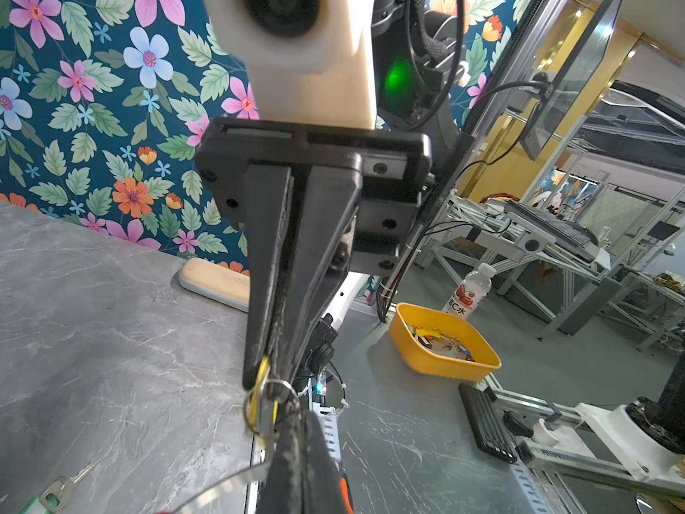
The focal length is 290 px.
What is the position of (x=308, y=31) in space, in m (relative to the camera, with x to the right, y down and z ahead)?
(-0.009, -0.054, 0.076)

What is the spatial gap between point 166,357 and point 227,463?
0.576 feet

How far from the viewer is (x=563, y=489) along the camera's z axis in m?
0.582

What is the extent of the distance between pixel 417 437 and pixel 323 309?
0.488 meters

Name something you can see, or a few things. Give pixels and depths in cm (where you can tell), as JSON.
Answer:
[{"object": "yellow bin", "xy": [442, 355]}, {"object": "table", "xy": [36, 314], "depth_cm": 37.1}, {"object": "split ring", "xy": [260, 406]}, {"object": "green-headed key", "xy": [50, 497], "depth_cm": 24.6}]

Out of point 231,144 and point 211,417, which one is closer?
point 231,144

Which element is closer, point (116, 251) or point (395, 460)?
point (395, 460)

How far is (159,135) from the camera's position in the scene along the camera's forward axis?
571 millimetres

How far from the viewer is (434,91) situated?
222 mm

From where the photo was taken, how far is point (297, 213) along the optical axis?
0.120 m

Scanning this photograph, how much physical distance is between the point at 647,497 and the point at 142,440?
968 millimetres

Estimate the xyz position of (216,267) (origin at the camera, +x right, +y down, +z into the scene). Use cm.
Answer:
(-26.5, 2.2, 58.7)

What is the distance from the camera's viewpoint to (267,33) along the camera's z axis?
0.250 ft

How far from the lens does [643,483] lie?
2.165 ft

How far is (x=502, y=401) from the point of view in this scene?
0.689m

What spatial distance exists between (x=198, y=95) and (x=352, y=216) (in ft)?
1.938

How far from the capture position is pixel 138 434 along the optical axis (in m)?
0.324

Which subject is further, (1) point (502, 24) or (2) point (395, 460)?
(1) point (502, 24)
